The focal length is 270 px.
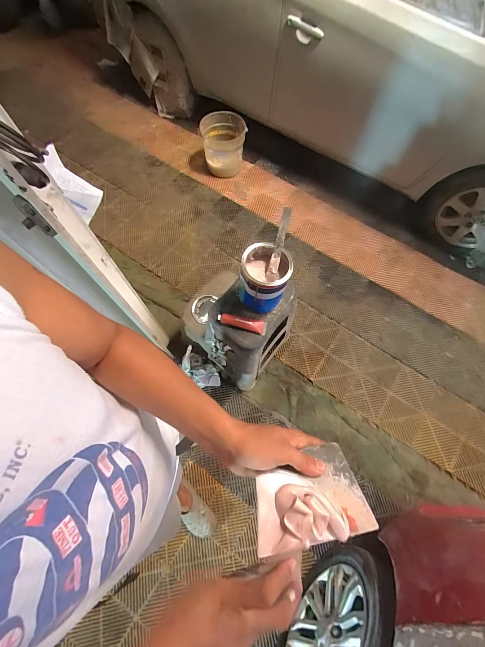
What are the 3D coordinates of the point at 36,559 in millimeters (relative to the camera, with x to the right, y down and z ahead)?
(-167, 191, 217)

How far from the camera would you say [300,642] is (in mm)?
958

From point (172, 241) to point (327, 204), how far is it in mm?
1130

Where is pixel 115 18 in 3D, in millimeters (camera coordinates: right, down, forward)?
(-842, -2019, 1773)

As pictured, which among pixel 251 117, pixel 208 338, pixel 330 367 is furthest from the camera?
pixel 251 117

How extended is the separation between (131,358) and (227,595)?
0.939 feet

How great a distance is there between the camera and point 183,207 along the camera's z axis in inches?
73.51

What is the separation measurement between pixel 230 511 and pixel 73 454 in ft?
4.09

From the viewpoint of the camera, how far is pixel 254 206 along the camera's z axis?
6.240 ft

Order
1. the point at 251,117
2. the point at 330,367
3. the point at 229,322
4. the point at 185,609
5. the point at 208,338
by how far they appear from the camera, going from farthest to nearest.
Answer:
the point at 251,117 > the point at 330,367 > the point at 208,338 > the point at 229,322 > the point at 185,609

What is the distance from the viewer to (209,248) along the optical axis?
176.7 centimetres

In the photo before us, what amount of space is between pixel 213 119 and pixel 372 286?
1.54m

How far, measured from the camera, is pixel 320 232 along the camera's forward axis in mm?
1970

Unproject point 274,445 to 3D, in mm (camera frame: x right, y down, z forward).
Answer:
(39, 149, 329)

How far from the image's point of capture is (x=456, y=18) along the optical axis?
1.23 m

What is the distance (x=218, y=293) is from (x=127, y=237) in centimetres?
87.5

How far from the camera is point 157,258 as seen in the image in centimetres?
171.5

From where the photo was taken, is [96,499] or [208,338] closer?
[96,499]

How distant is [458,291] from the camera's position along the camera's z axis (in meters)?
1.77

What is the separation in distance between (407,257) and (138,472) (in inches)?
83.04

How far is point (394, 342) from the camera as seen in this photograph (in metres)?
1.61

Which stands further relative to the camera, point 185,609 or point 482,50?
point 482,50
